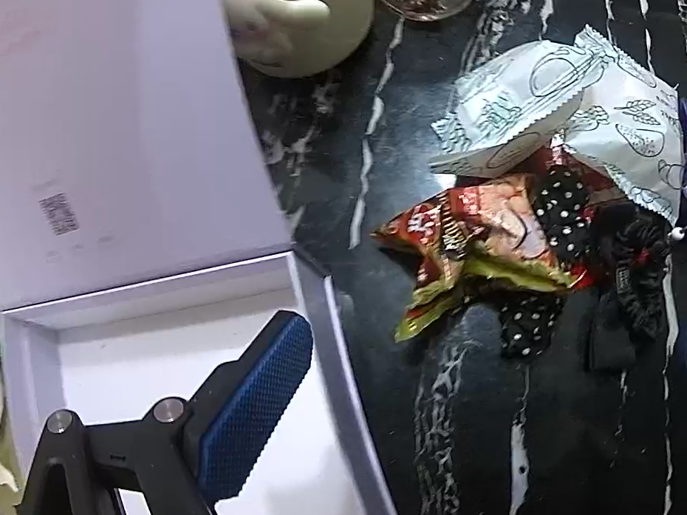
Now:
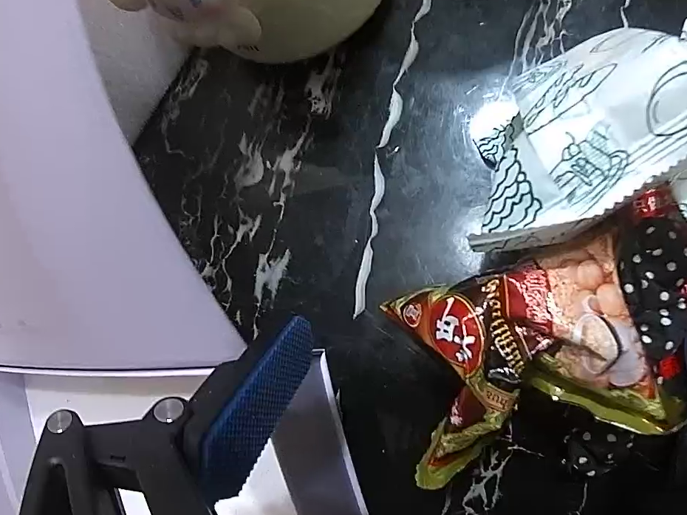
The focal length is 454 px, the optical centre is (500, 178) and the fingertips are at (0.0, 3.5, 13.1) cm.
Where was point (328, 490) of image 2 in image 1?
[330, 388]
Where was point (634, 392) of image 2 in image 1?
[540, 261]
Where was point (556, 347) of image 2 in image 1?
[485, 233]
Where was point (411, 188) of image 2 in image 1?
[390, 160]
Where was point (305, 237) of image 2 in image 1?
[315, 196]
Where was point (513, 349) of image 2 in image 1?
[458, 236]
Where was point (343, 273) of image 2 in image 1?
[343, 218]
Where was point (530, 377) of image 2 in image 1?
[471, 262]
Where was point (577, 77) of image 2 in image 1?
[491, 69]
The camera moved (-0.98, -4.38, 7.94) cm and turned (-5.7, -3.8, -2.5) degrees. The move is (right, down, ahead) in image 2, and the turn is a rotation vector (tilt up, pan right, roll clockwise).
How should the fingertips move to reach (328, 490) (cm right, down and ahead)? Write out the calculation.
In image 1: (330, 388)
Lens distortion: too large to triangulate
Estimated depth ≈ 11.7 cm
Right of the camera ≈ -5.8 cm
Down from the camera ≈ 10.5 cm
Offset = (right, down, depth) − fingertips = (-5.8, 10.5, 11.7) − (0.0, 3.5, 13.1) = (-5.8, 7.0, -1.4) cm
Would the fingertips close on that exact spot? no
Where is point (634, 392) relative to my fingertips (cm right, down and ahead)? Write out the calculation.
In image 1: (540, 261)
Lens distortion: too large to triangulate
Estimated depth ≈ 11.7 cm
Right of the camera ≈ 3.9 cm
Down from the camera ≈ 6.2 cm
Offset = (right, down, depth) − fingertips = (3.9, 6.2, 11.7) − (0.0, 3.5, 13.1) = (3.9, 2.7, -1.4) cm
Would the fingertips close on that exact spot? no
